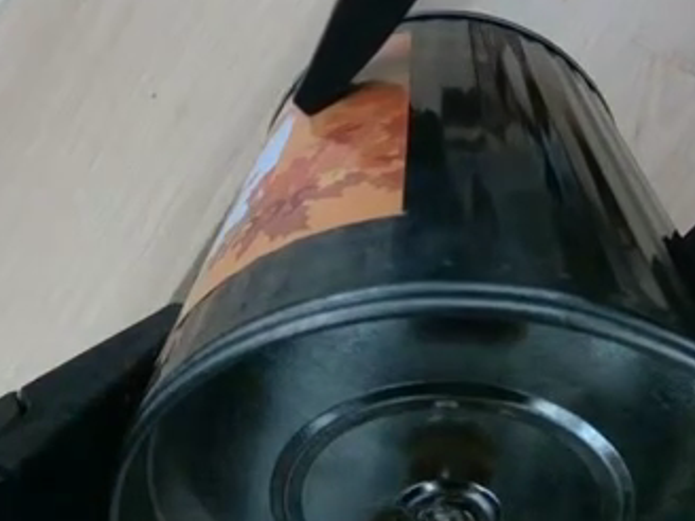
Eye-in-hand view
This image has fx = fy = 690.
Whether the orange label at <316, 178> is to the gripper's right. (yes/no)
No

